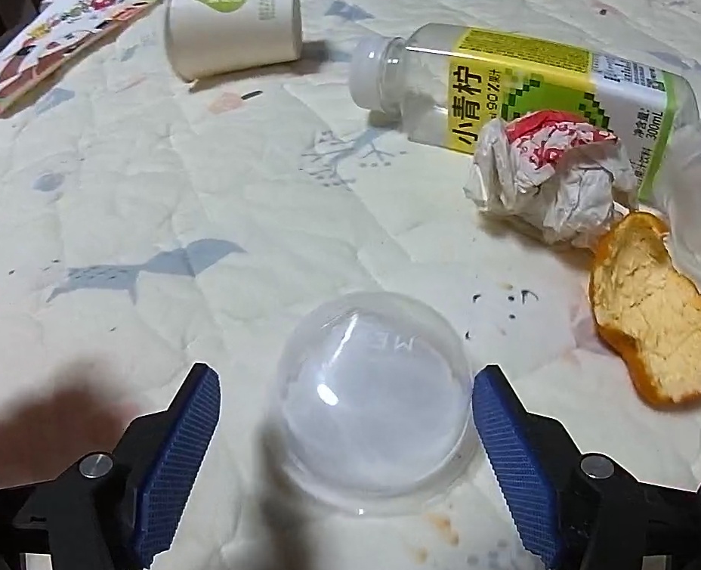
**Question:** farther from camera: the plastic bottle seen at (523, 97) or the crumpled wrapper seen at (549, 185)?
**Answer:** The plastic bottle

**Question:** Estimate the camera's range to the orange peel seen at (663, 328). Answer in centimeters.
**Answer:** 13 cm

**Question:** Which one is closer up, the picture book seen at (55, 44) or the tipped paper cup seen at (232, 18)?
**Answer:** The tipped paper cup

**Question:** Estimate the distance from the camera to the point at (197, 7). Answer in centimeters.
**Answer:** 24 cm

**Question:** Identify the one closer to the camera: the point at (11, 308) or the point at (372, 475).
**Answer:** The point at (372, 475)

